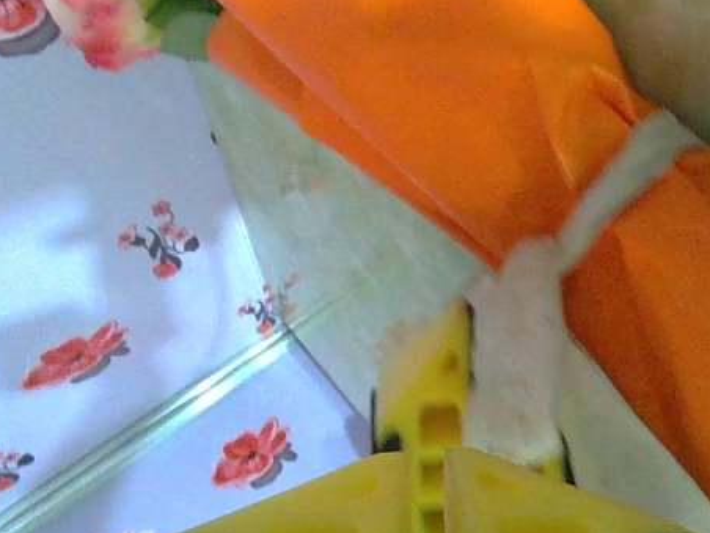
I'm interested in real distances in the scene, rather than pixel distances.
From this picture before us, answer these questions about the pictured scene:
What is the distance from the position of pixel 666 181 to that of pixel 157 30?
0.979 feet

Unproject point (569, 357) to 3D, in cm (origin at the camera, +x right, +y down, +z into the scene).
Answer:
(5.3, 2.2, 14.7)

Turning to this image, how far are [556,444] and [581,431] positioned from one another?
12 mm

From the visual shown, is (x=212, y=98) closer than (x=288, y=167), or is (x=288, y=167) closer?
(x=288, y=167)

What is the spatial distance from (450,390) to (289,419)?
0.798 m

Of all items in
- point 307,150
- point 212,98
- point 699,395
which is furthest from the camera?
point 212,98

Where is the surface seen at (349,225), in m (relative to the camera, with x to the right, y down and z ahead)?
(-0.003, -0.030, 0.444)

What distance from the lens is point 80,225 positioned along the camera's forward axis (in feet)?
2.020

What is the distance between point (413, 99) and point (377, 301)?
32.8 centimetres

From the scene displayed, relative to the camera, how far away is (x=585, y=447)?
138 mm

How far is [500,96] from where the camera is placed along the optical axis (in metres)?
0.151

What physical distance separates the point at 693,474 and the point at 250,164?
0.493 m

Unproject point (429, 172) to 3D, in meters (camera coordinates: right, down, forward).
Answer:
(0.022, -0.027, 0.174)

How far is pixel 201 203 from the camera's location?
2.265 feet

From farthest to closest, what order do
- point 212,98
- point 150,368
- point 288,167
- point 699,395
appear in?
1. point 150,368
2. point 212,98
3. point 288,167
4. point 699,395

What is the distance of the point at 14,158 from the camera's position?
0.529 meters

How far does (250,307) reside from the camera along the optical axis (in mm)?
878

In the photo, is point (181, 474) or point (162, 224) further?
point (181, 474)

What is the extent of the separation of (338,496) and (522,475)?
2.4 centimetres

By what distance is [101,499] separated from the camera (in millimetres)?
869

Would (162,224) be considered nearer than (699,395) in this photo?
No

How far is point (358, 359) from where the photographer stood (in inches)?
25.72

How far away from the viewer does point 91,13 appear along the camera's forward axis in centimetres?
33.2
